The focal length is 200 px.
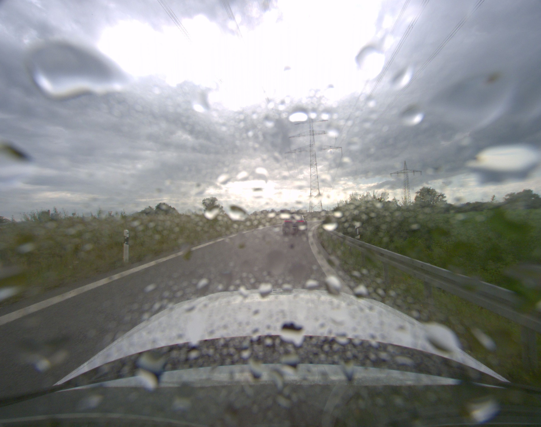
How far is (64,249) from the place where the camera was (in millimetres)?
8974

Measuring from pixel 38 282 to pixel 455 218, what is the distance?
17331 mm

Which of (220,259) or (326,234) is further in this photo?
(326,234)

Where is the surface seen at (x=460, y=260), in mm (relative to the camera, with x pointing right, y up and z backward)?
(7046, -1799, -7656)

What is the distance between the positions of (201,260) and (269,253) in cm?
248

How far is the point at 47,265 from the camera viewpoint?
715 cm

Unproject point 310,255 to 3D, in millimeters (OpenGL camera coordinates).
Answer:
(1370, -1591, -7591)

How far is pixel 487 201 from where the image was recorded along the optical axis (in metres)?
7.28

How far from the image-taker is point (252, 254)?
7.62 m

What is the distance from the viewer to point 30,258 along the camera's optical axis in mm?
7598

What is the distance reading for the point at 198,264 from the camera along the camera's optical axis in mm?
6236

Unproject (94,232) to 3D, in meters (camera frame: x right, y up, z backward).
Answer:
(-9.44, -1.02, -10.61)

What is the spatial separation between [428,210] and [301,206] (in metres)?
7.73

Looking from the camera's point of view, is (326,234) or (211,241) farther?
(326,234)

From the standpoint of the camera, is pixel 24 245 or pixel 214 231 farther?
pixel 214 231

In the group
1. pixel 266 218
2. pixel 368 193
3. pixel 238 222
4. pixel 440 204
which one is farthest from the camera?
pixel 266 218

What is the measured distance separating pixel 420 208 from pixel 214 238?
12643 millimetres

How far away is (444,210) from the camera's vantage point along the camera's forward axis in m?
12.3

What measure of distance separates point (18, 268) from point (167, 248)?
179 inches

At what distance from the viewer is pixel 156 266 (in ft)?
20.1

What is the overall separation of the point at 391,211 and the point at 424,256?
656 centimetres

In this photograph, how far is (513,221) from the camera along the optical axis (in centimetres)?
5333

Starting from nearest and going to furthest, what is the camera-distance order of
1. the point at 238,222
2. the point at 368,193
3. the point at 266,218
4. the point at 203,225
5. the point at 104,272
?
the point at 104,272
the point at 368,193
the point at 203,225
the point at 238,222
the point at 266,218
